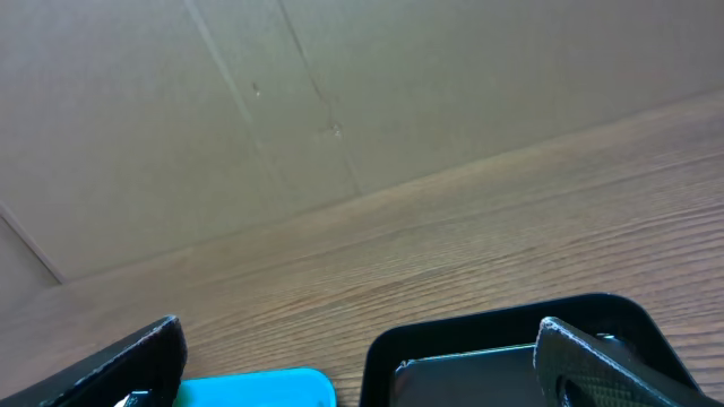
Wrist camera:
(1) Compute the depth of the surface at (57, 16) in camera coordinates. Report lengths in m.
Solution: Approx. 0.613 m
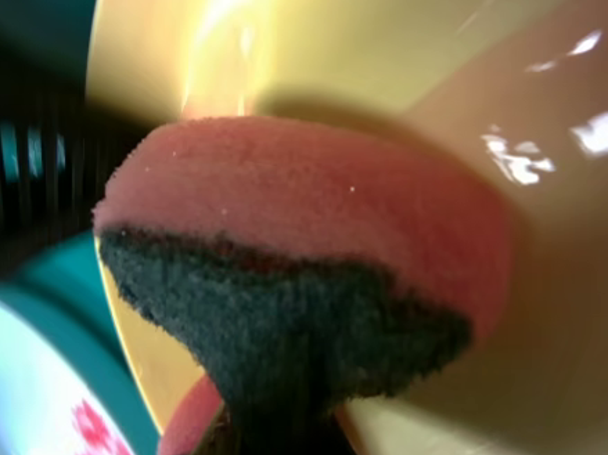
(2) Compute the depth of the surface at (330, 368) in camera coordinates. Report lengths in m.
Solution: Approx. 0.076 m
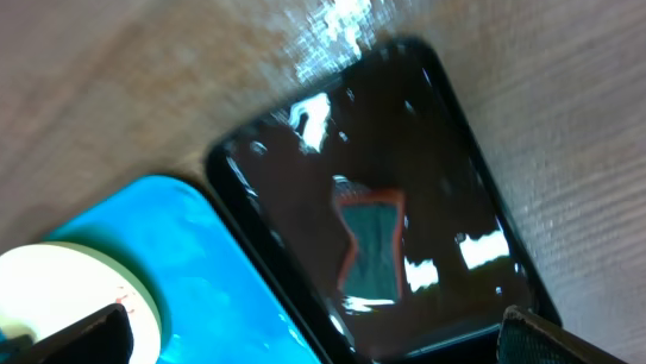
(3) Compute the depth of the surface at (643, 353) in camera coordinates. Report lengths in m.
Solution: Approx. 0.338 m
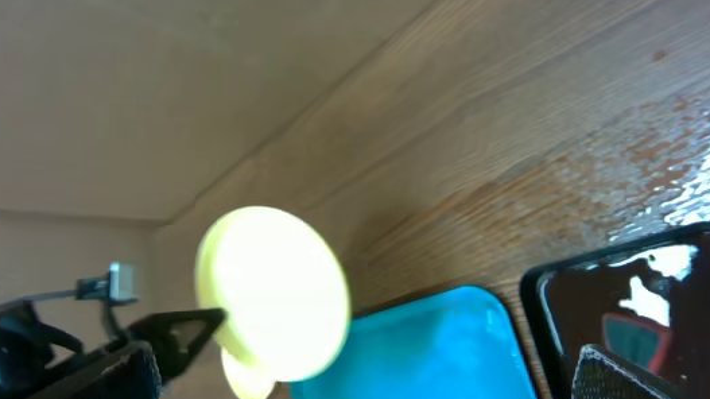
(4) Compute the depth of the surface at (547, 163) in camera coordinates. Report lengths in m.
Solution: Approx. 0.468 m
